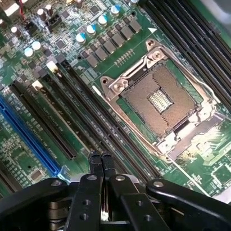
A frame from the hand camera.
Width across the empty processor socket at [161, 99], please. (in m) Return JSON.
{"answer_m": 0.06}
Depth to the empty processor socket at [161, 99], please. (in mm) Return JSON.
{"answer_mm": 209}
